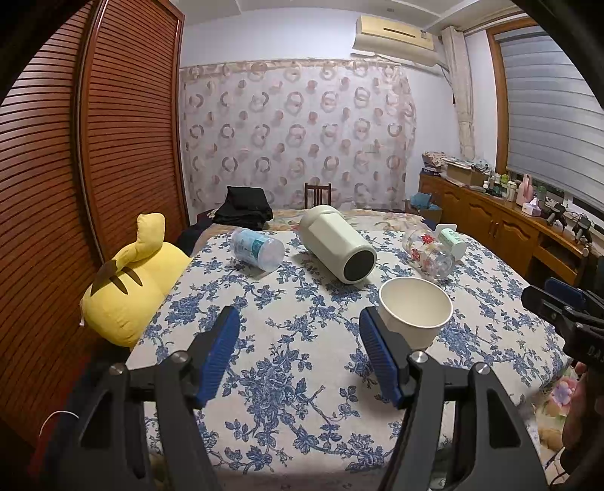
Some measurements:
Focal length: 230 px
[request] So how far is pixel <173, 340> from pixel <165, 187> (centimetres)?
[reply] 104.6 cm.
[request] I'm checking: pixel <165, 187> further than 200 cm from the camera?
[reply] No.
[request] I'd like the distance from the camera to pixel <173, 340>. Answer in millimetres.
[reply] 232 mm.
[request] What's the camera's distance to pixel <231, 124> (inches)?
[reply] 72.6 in.
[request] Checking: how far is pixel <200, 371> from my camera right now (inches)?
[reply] 2.6 in.
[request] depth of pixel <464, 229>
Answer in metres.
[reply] 1.474 m.
